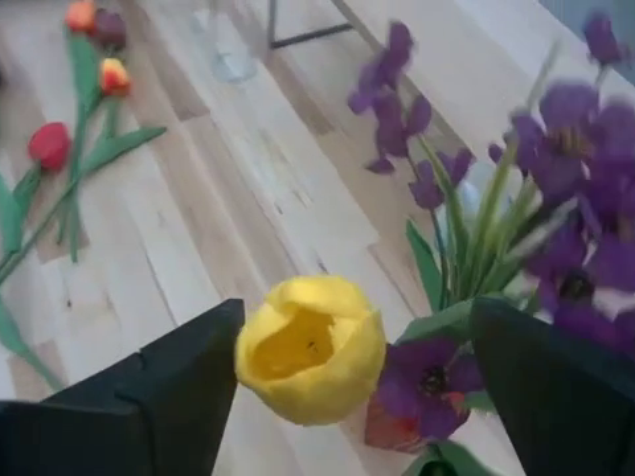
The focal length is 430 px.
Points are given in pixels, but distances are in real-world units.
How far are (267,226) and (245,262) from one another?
46 mm

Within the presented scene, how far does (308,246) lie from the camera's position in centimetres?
43.7

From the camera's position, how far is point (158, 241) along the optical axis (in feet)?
1.376

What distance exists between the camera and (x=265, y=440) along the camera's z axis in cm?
34.7

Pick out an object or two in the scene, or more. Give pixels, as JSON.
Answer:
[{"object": "yellow tulip", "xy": [310, 347]}]

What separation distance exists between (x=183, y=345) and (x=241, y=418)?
12.08 inches

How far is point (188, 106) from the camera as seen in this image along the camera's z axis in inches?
19.97

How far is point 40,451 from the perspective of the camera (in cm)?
3.9

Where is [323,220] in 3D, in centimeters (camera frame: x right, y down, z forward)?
(0.6, -1.9, 45.4)

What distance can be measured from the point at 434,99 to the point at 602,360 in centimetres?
31.2

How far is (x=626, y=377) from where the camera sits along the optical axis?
6.5cm

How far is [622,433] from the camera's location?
6.1 cm

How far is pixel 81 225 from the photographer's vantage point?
16.45 inches

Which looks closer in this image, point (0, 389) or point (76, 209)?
point (0, 389)

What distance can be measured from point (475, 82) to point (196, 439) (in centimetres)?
37.1

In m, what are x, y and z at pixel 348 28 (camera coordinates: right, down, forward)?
(0.045, -0.300, 0.613)

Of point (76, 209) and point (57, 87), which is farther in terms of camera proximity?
point (57, 87)

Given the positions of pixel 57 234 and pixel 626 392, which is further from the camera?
pixel 57 234
